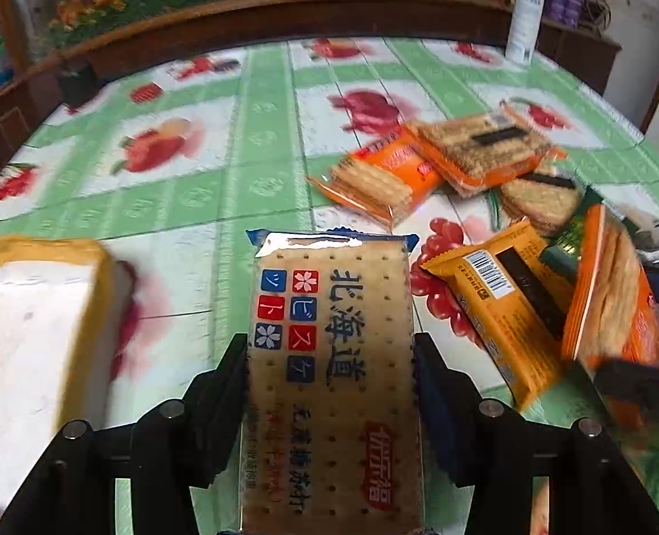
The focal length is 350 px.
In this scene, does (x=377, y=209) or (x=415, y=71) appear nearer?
(x=377, y=209)

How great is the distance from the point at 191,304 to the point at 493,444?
165mm

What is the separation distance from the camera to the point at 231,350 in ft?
0.351

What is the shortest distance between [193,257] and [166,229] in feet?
0.121

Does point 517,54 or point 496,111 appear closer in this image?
point 496,111

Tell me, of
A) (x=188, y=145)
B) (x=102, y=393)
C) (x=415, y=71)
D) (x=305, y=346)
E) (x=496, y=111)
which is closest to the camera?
(x=305, y=346)

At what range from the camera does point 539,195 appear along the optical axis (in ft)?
0.691

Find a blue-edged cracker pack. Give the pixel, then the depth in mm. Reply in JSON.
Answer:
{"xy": [331, 389], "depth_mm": 102}

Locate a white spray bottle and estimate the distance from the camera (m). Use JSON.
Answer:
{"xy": [525, 20], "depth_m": 0.359}

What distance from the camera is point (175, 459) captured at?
6.3 centimetres

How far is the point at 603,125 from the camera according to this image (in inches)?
12.41

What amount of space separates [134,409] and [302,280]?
11.5 cm

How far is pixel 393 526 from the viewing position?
81mm

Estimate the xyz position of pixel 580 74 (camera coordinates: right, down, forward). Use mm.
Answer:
(1039, -778, 999)

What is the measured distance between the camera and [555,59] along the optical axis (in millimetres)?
959

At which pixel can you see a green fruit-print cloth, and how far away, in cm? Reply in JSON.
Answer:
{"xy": [189, 184], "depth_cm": 24.6}

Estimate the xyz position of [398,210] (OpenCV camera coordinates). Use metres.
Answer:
(0.041, -0.034, 0.204)

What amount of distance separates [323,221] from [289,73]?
25.2 centimetres

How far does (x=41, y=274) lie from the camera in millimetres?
180

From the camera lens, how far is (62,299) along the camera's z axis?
0.590ft
